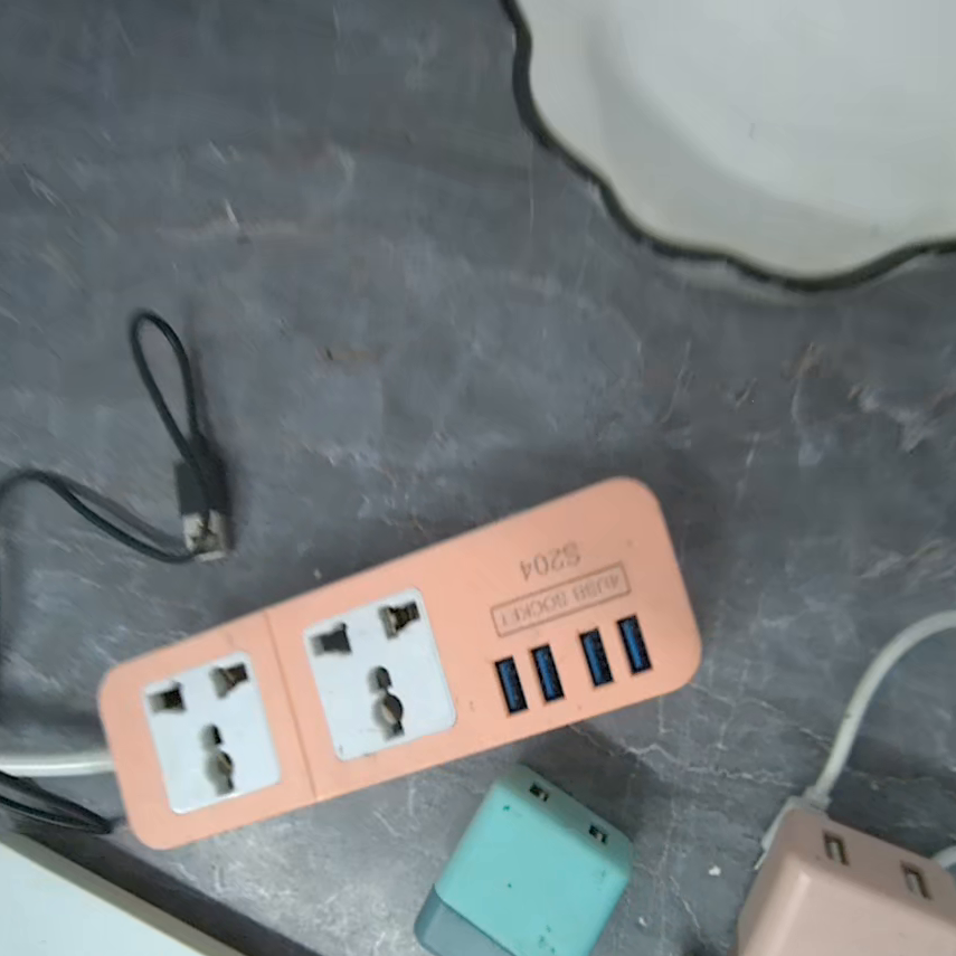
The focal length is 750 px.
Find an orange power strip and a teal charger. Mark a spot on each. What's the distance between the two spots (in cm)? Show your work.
Orange power strip: pixel (404, 663), depth ≈ 18.8 cm
Teal charger: pixel (527, 889), depth ≈ 18.6 cm
Difference across the image ≈ 6.0 cm
Depth difference = 18.8 - 18.6 = 0.2 cm
Distance = √(difference across the image² + depth difference²) = √(6.0² + 0.2²) = 6.0 cm
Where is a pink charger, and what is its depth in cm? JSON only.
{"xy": [834, 934], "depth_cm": 16.7}
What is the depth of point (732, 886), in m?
0.202
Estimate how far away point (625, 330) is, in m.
0.207
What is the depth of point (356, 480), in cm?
22.3
